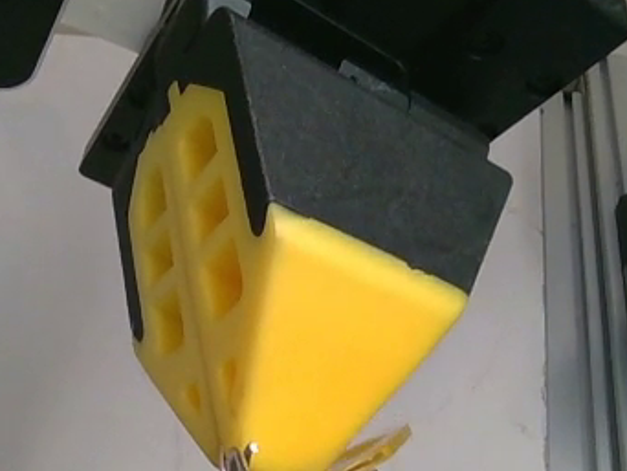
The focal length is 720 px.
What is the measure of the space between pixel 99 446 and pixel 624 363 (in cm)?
34.6

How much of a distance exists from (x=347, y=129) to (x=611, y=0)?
0.055 m

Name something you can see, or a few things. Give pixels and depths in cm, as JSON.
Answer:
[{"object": "small tan-gold key", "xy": [367, 457], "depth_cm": 11.1}]

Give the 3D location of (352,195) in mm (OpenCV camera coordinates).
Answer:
(6, -6, 106)

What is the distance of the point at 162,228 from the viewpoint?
126 millimetres

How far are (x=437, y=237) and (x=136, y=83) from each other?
7.5 cm

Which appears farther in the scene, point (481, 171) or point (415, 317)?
point (481, 171)

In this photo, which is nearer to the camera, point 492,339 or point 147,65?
point 147,65

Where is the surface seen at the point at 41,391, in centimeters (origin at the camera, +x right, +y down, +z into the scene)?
(-18.4, 10.5, 46.8)

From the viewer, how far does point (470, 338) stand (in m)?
0.498

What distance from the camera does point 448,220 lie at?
0.115 metres

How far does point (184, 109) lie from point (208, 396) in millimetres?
48

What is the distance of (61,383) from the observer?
1.551 feet

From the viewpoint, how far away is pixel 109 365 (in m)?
0.483

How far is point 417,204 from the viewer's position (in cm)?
11.3

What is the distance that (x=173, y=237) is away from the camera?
4.77 inches

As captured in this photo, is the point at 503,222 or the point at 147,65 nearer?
the point at 147,65

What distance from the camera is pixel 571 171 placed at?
0.622 meters
